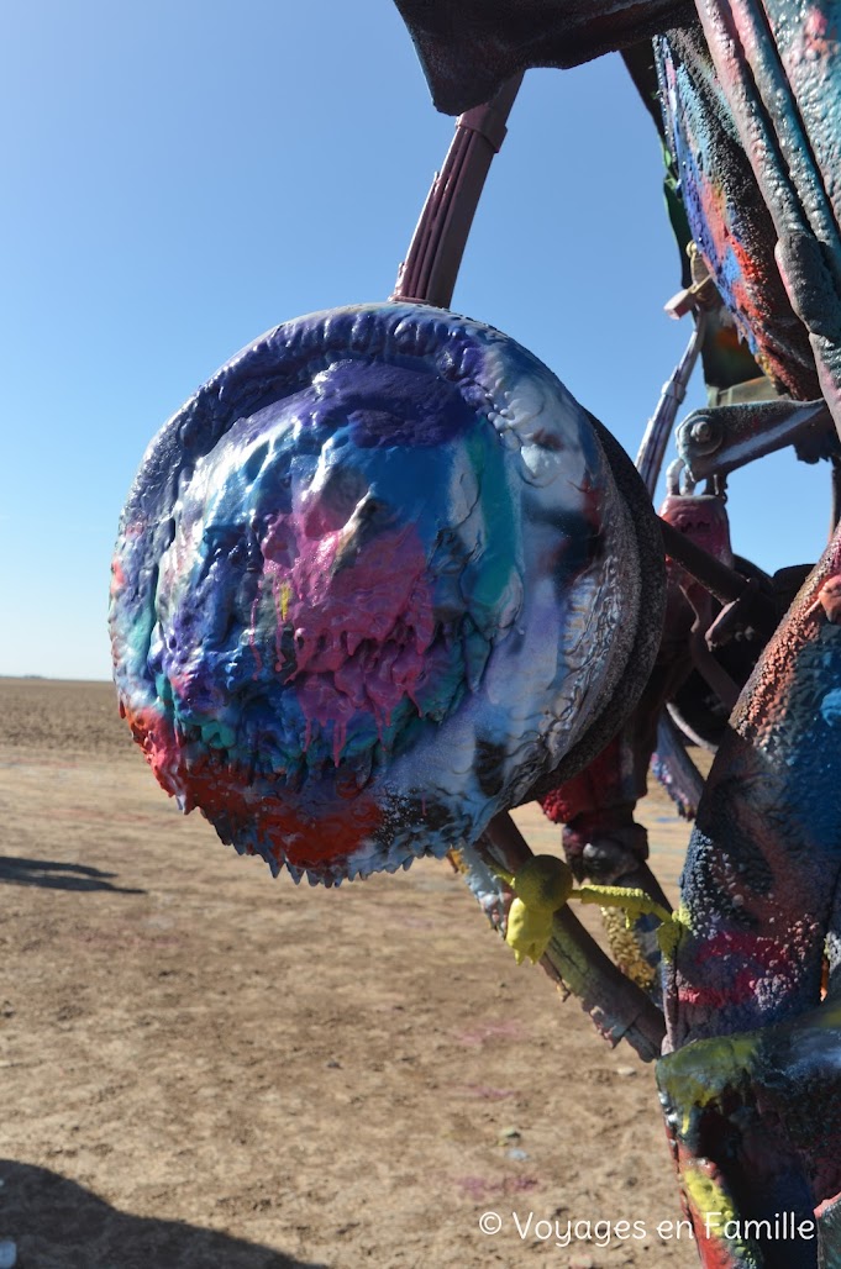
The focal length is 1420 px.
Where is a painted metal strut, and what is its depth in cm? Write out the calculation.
Location: (455, 203)
Edge pixels: (414, 303), (514, 77)
Apparent size = √((514 − 414)² + (303 − 77)²) = 247 px
Real size ≈ 18.0 cm
Distance from the camera = focal length × real size / apparent size = 1420 × 18.0 / 247 = 103.5 cm
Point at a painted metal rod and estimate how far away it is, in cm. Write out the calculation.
Location: (587, 963)
Edge pixels: (490, 821), (653, 1057)
Apparent size = √((653 − 490)² + (1057 − 821)²) = 287 px
Real size ≈ 20.0 cm
Distance from the camera = focal length × real size / apparent size = 1420 × 20.0 / 287 = 99.0 cm
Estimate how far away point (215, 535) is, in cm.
78.3
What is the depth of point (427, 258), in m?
1.02
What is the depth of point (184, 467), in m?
0.83
